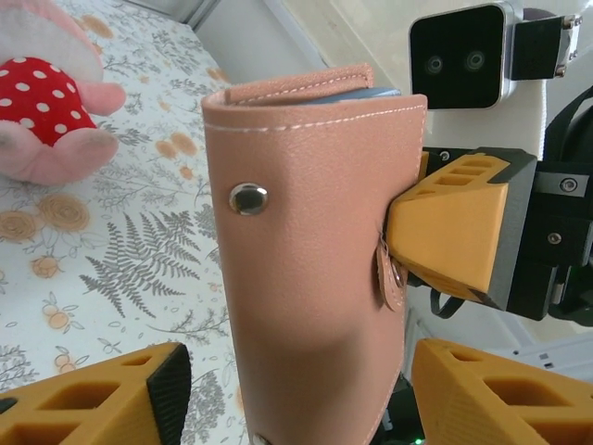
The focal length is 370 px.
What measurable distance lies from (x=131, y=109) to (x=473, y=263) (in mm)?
461

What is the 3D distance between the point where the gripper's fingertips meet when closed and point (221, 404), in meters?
0.274

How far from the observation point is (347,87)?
0.089 m

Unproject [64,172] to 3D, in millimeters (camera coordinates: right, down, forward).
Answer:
(-186, -41, 295)

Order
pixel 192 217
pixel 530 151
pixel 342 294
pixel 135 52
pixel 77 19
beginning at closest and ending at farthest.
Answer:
pixel 342 294, pixel 530 151, pixel 192 217, pixel 77 19, pixel 135 52

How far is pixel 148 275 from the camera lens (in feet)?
1.127

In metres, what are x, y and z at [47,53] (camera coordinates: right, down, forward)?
(-0.207, -0.143, 0.305)

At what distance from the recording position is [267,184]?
0.064m

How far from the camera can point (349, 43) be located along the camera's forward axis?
0.726 metres

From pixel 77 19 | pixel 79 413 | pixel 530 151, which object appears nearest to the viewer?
pixel 79 413

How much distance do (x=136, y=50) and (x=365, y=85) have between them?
1.837ft

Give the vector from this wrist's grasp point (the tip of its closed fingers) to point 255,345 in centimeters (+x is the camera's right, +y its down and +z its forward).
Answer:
(-1.0, -0.8, -1.4)

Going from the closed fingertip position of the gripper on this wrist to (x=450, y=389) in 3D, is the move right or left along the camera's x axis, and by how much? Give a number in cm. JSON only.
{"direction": "right", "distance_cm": 2.9}

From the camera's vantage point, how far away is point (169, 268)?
36.6 cm

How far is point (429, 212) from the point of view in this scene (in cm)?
10.8

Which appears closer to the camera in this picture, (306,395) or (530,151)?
(306,395)

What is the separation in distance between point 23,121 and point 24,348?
0.535 ft

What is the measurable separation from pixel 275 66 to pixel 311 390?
0.804 meters

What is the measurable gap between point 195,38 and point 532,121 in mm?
717

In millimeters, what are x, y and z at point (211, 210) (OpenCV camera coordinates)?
(-103, -15, 467)

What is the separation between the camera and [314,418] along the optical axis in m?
0.088

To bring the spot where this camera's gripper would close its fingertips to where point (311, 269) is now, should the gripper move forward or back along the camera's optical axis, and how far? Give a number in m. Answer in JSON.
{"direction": "back", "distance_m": 0.021}

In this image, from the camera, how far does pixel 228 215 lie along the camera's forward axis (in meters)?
0.067

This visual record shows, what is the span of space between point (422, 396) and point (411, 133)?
68 mm

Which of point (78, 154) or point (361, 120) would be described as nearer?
point (361, 120)

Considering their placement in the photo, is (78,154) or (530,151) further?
(78,154)

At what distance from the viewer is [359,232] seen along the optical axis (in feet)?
0.282
